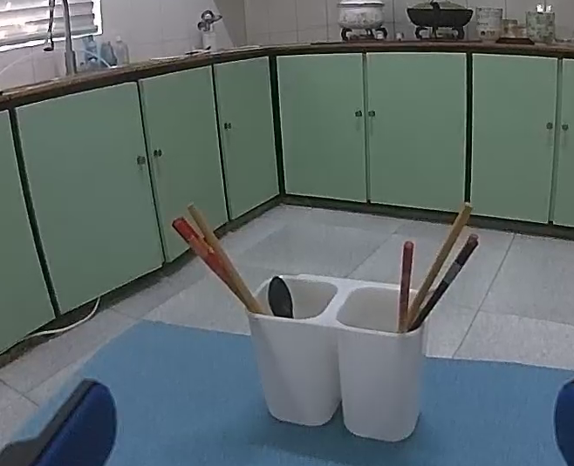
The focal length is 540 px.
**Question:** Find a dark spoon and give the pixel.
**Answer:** (282, 297)

